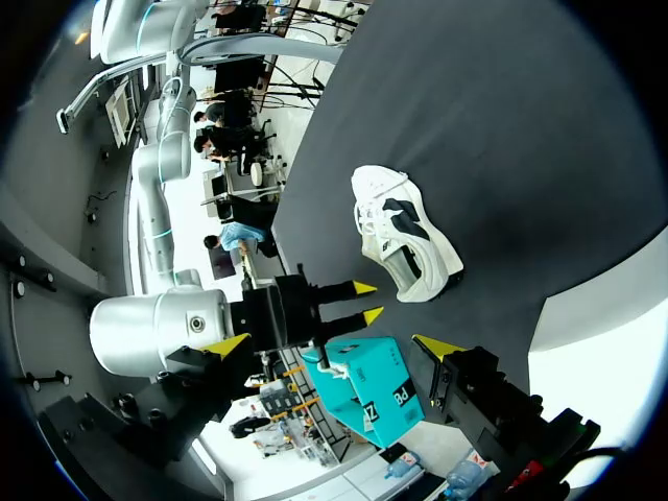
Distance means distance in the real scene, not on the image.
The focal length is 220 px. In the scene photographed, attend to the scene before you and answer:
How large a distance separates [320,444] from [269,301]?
3526 mm

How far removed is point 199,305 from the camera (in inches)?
7.56

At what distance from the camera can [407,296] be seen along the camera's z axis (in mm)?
318

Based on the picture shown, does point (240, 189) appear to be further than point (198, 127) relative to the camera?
No

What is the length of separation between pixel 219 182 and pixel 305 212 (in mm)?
3141

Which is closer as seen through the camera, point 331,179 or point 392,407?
point 392,407

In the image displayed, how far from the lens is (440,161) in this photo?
12.10 inches

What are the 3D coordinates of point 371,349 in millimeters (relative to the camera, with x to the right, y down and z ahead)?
(96, 229, 503)

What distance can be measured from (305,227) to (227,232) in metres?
2.00

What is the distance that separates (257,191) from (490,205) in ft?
11.06

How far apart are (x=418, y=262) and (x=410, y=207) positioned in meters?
0.10

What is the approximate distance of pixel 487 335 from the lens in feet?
0.97

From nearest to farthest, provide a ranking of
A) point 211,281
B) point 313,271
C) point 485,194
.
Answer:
point 485,194
point 313,271
point 211,281

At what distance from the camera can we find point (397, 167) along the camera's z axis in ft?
1.29

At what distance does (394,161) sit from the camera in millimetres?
394

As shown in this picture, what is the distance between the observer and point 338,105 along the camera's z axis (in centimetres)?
47.3

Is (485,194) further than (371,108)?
No

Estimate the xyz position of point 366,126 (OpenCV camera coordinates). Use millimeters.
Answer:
(77, -284, 422)

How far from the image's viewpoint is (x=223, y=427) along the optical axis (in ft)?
7.49

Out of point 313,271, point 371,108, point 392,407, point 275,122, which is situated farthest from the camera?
point 275,122

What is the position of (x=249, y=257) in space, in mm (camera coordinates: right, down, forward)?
(-1099, 18, 2817)

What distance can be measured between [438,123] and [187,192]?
422.2 centimetres

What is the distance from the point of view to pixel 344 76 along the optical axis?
415 millimetres
